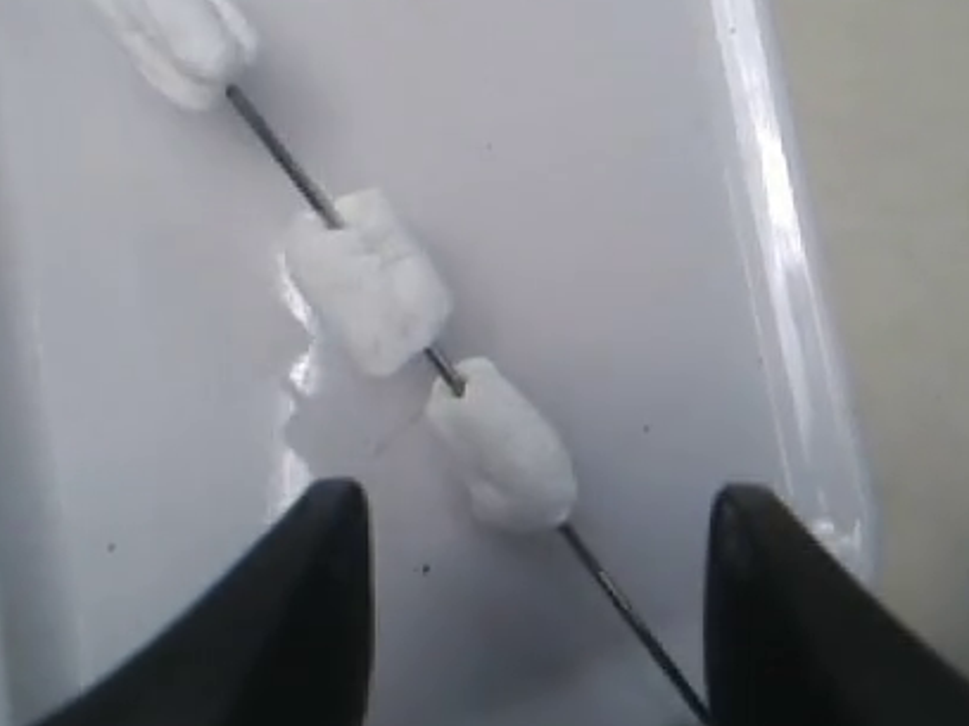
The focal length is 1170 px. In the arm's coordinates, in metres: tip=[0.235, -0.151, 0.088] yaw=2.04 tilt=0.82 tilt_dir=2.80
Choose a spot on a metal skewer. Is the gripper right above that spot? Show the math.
Metal skewer: pixel (312, 193)
Where the gripper would land: (202, 520)
Gap right in the picture: about 0.017 m
Gap up in the picture: about 0.058 m
Picture right, in the arm's axes = (cos(yaw), sin(yaw)) = (cos(2.04), sin(2.04)) = (-0.452, 0.892)
Picture up, in the arm's axes = (-sin(yaw), cos(yaw)) = (-0.892, -0.452)
Move = gap right * picture right + gap up * picture up = 0.017 * (-0.452, 0.892) + 0.058 * (-0.892, -0.452) = (-0.059, -0.011) m
Target = tip + move = (0.235, -0.151) + (-0.059, -0.011) = (0.176, -0.162) m
Distance to move = sqrt((-0.059)^2 + (-0.011)^2) = 0.060 m
Lined up (within 0.02 m)? 0.060 >= 0.02, so no
